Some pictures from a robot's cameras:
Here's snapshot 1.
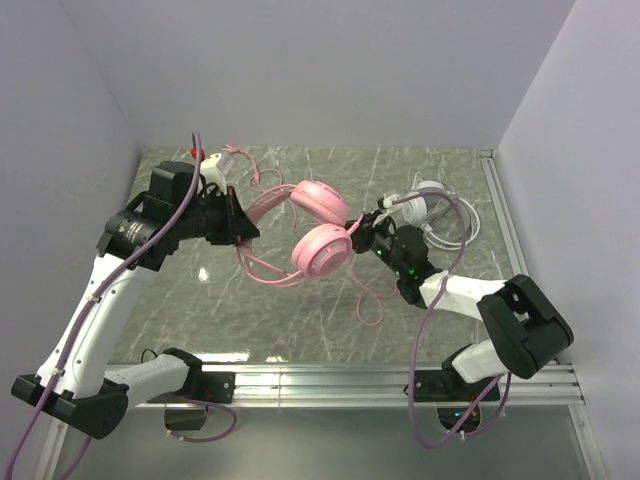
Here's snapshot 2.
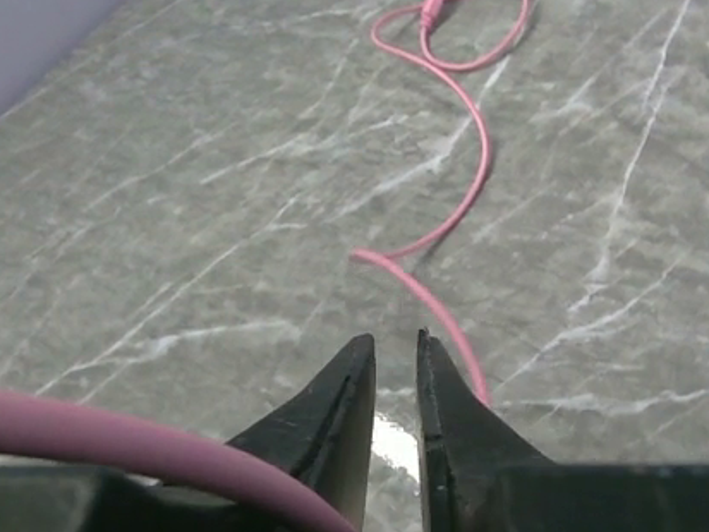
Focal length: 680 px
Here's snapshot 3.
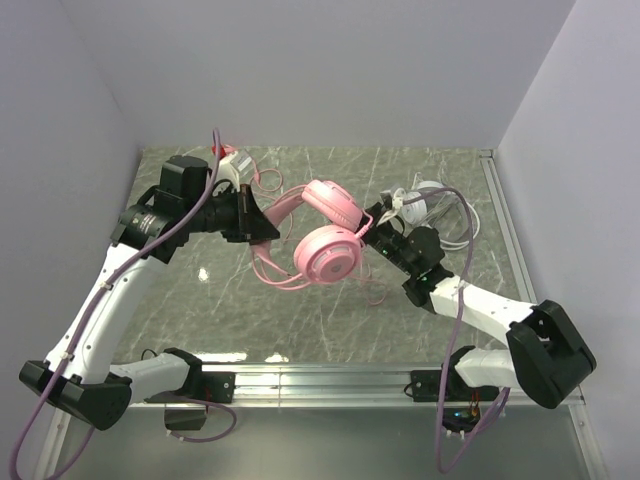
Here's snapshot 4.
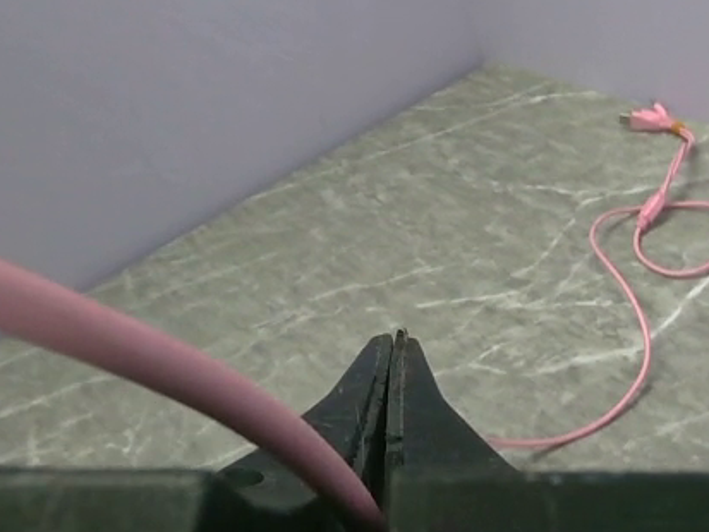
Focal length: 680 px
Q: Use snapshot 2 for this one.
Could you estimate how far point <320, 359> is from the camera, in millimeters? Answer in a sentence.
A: From the lens, point <320, 359> is about 357 mm away.
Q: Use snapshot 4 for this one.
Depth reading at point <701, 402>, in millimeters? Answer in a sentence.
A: Point <701, 402> appears at a camera distance of 400 mm.
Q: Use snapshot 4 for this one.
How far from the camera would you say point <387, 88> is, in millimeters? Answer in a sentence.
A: In camera coordinates, point <387, 88> has a depth of 837 mm.
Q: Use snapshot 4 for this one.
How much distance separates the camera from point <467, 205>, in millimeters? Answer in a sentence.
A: In camera coordinates, point <467, 205> has a depth of 641 mm.
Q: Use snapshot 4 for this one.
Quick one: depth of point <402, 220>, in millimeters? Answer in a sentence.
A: The distance between the camera and point <402, 220> comes out to 655 mm.
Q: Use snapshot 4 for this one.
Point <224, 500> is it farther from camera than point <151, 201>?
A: No.
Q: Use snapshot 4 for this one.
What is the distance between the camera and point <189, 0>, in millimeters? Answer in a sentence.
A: The depth of point <189, 0> is 688 mm.
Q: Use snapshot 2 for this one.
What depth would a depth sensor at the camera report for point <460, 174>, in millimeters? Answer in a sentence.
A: Seen from the camera, point <460, 174> lies at a depth of 392 mm.
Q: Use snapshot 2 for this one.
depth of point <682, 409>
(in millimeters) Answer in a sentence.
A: The depth of point <682, 409> is 266 mm.
